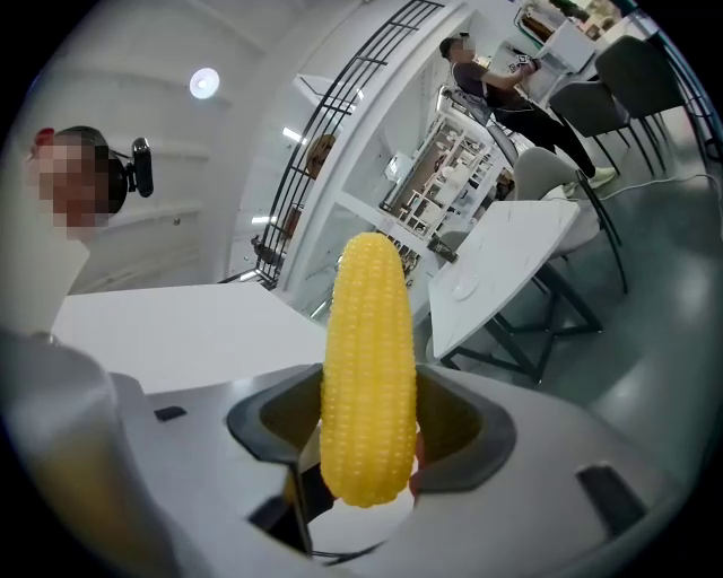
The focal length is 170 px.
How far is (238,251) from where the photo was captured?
13.144 ft

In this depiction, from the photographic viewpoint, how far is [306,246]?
10.303 ft

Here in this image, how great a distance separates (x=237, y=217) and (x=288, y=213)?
4.971ft

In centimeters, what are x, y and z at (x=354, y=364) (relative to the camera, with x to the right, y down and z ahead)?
(-0.7, 4.7, 9.5)

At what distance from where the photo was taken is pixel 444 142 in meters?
2.310

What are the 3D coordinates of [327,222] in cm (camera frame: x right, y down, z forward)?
(-74.1, -116.9, 303.6)

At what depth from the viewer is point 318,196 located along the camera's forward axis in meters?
2.640

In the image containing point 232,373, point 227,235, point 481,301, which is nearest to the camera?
point 481,301

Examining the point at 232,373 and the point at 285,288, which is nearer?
the point at 232,373

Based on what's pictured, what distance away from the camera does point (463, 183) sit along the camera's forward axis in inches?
85.82

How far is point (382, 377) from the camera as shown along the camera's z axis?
93 mm

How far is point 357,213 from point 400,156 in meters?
1.155

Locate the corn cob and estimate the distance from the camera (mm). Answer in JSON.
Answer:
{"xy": [364, 339], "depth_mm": 99}

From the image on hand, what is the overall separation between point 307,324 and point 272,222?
10.197 ft

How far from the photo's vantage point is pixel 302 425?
3.07 inches

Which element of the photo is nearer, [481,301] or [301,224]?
[481,301]

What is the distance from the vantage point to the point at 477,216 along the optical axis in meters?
2.573

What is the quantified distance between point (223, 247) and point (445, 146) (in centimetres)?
530.3
